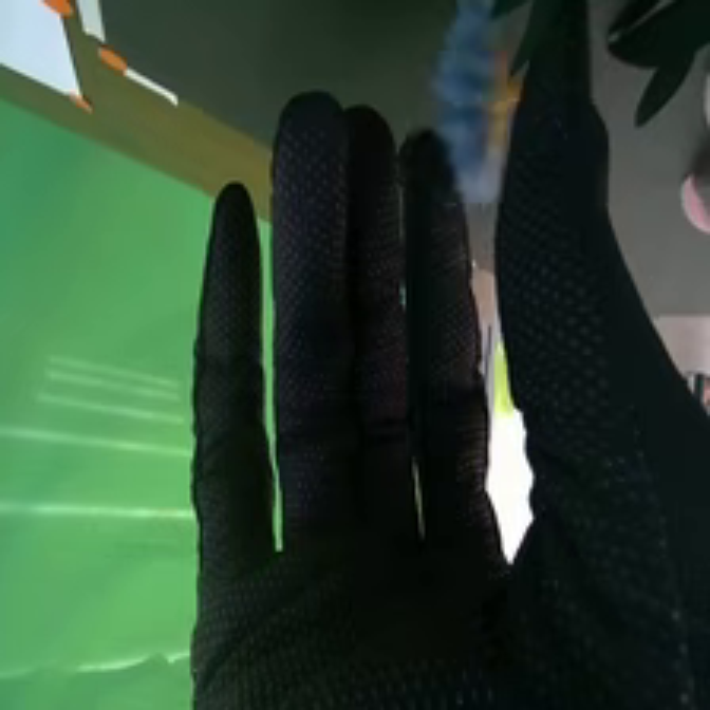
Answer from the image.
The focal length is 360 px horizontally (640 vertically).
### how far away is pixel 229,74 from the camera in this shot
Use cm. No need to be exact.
17 cm.

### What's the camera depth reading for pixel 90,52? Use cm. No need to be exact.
Close to 18 cm.

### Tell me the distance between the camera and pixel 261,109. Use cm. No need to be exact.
19 cm or so.

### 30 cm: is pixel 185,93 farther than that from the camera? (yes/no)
no

